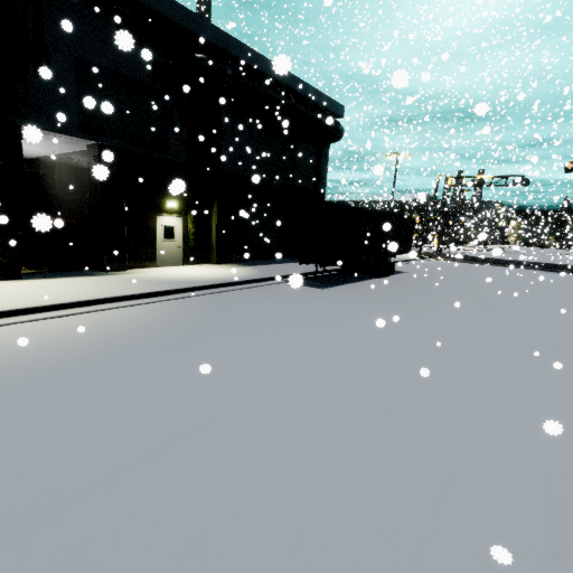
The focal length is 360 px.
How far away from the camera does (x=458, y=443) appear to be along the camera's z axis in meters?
4.57

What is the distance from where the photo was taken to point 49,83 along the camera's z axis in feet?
41.4

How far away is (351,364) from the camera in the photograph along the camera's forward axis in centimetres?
707

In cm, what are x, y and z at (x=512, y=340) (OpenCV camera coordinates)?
(592, 147, 957)

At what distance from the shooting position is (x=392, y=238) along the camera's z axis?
2123 cm

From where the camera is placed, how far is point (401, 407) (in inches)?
213

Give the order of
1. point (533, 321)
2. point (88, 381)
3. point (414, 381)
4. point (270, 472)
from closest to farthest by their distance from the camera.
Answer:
point (270, 472)
point (88, 381)
point (414, 381)
point (533, 321)

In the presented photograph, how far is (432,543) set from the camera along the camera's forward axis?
3006 millimetres

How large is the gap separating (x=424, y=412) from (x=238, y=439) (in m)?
2.86

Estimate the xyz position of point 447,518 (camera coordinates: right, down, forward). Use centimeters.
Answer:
(151, 220, 329)

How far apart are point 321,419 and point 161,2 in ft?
54.6

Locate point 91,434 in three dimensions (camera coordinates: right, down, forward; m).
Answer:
(-2.37, 1.80, 4.13)

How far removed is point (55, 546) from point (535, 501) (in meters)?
4.51

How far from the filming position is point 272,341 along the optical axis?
8114 mm

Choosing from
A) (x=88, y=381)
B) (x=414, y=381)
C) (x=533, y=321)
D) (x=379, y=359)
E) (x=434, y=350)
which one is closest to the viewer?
(x=88, y=381)

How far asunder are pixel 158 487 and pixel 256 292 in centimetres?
1057

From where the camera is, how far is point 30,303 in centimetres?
879

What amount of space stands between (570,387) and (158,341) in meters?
8.09

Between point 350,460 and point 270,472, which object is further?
point 350,460

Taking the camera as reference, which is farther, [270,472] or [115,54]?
[115,54]

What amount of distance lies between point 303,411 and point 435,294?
12.7 m

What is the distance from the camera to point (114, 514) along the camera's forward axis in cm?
302
